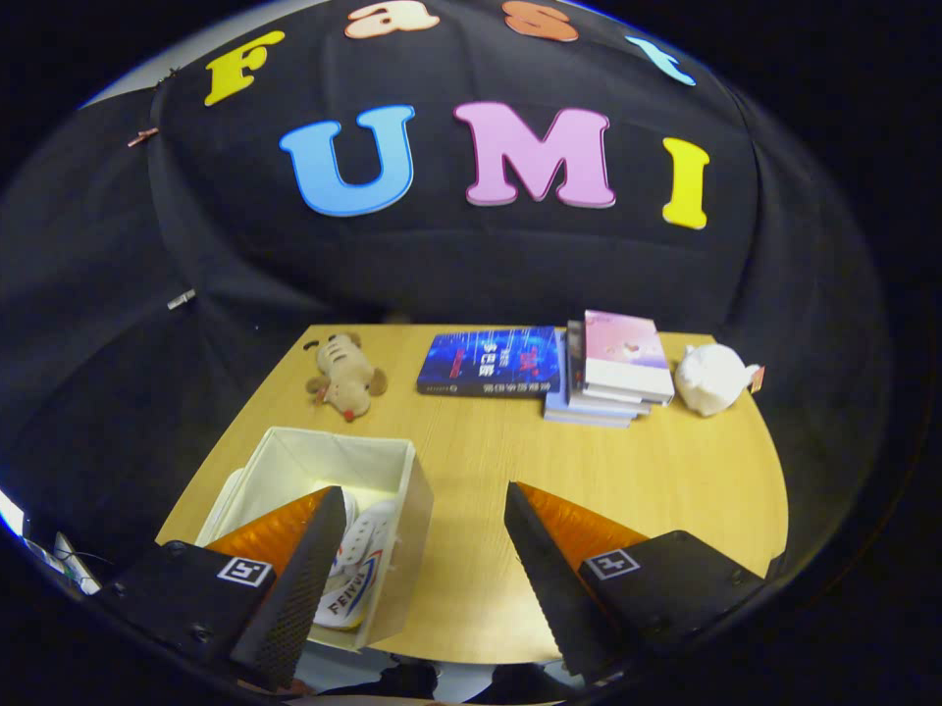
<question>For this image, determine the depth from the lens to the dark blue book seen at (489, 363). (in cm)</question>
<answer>about 62.1 centimeters</answer>
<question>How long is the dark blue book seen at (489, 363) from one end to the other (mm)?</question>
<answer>about 280 millimeters</answer>
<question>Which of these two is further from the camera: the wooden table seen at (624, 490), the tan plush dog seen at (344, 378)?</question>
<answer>the tan plush dog</answer>
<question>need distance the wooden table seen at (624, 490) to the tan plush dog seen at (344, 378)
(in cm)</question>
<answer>about 56.3 centimeters</answer>
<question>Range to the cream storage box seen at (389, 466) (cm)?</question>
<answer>about 38.5 centimeters</answer>
